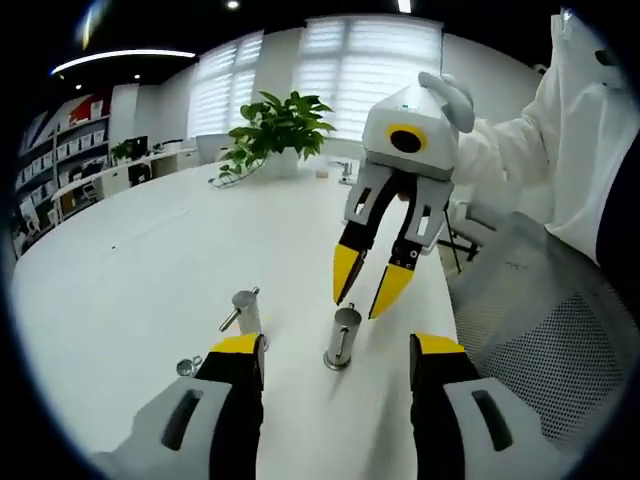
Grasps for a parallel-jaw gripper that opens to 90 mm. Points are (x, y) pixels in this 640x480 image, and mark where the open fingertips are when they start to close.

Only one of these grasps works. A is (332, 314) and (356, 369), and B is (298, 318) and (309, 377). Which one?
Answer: A

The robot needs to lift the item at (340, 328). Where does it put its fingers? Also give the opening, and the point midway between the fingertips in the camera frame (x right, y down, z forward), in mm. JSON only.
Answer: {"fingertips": [[317, 332], [366, 345]], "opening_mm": 42, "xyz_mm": [7, 78, 161]}

